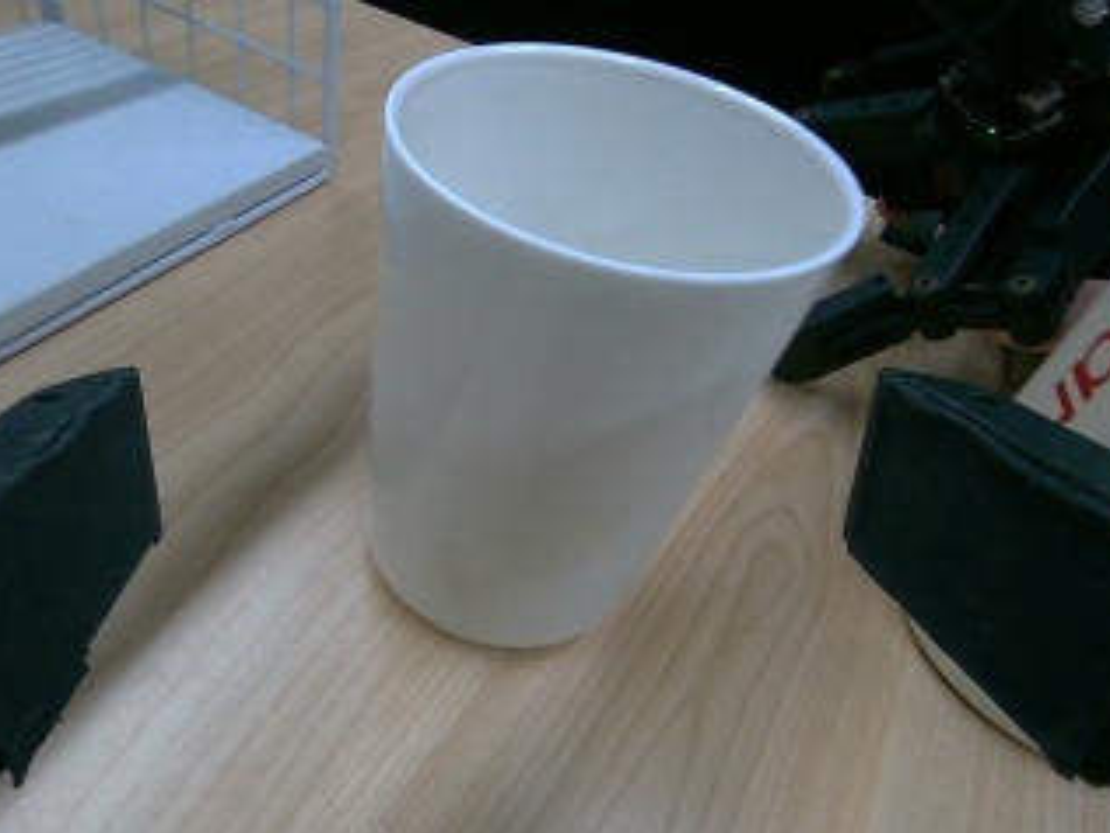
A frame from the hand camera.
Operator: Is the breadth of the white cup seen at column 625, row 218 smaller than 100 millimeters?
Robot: Yes
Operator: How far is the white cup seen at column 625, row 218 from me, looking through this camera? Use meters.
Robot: 0.15
